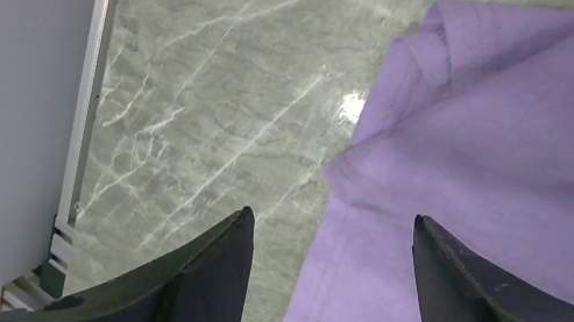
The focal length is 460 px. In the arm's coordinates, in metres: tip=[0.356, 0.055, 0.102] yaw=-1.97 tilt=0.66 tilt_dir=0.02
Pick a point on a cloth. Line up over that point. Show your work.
Cloth: pixel (532, 128)
Where the gripper would land: (396, 156)
Gap right in the image: about 0.062 m
Gap up in the image: about 0.020 m
Image right, in the arm's axes = (cos(yaw), sin(yaw)) = (cos(-1.97), sin(-1.97)) = (-0.389, -0.921)
Image up, in the arm's axes = (-sin(yaw), cos(yaw)) = (0.921, -0.389)
Move = gap right * image right + gap up * image up = 0.062 * (-0.389, -0.921) + 0.020 * (0.921, -0.389) = (-0.006, -0.065) m
Target = tip + move = (0.356, 0.055) + (-0.006, -0.065) = (0.350, -0.010) m
Length of the move = sqrt((-0.006)^2 + (-0.065)^2) = 0.065 m
Already lined up (within 0.02 m)? 0.065 >= 0.02, so no
